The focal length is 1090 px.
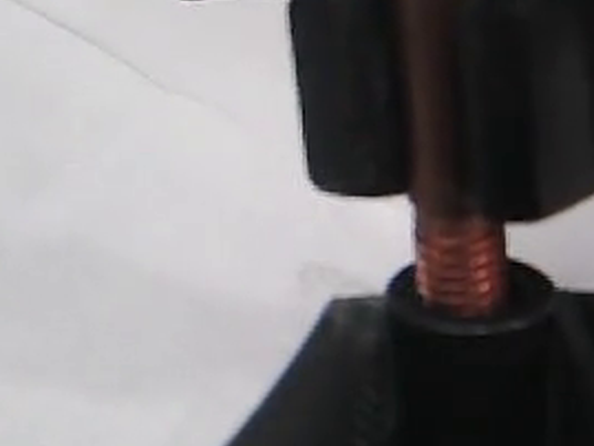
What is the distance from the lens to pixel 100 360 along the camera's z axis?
57.9 cm

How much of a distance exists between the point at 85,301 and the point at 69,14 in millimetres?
242

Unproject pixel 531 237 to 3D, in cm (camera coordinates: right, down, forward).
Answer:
(15.9, 1.1, 74.0)

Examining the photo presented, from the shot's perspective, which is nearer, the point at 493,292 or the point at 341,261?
the point at 493,292

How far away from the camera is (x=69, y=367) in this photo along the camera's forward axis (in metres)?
0.568

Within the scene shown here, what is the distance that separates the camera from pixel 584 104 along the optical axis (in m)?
0.119

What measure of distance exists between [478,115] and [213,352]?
1.707ft

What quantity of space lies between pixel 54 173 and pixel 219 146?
0.418ft

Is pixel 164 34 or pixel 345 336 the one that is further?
pixel 164 34

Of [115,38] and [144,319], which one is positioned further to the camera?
[115,38]

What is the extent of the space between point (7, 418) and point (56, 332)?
5.9 centimetres

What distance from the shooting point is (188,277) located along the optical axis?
65.0cm

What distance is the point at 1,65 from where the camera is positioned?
2.373 feet

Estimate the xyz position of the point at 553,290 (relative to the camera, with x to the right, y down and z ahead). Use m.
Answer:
(0.025, 0.007, 0.108)

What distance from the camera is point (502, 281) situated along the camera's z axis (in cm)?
10.7

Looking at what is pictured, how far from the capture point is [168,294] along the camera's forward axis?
63.3 centimetres

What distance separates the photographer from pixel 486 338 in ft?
0.333
